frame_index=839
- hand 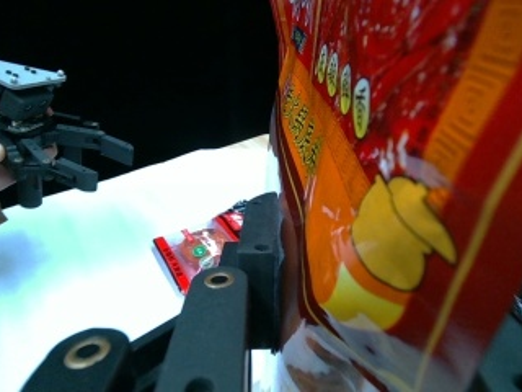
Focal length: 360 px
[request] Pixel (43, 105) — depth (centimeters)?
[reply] 39.7 cm.
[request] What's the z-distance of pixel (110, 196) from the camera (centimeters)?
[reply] 57.7 cm.
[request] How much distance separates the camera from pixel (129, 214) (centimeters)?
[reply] 53.9 cm.
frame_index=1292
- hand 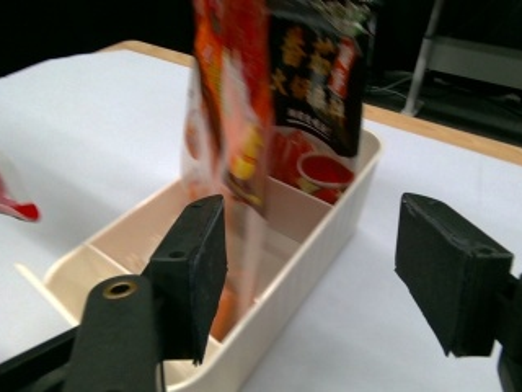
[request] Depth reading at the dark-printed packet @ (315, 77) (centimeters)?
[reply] 23.1 cm.
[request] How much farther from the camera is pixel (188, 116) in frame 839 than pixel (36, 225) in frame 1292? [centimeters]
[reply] 106.7 cm.
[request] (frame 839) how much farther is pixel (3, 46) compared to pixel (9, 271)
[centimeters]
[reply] 49.9 cm.
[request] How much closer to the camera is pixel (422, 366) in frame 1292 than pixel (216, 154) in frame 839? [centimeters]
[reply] 45.4 cm.
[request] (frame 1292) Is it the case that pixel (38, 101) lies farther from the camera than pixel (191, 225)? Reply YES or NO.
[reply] YES.
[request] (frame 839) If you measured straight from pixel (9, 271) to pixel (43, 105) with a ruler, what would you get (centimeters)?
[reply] 21.1 cm.
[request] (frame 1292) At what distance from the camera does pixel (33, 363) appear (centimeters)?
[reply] 6.3 cm.
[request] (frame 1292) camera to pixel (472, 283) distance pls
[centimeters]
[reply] 6.7 cm.
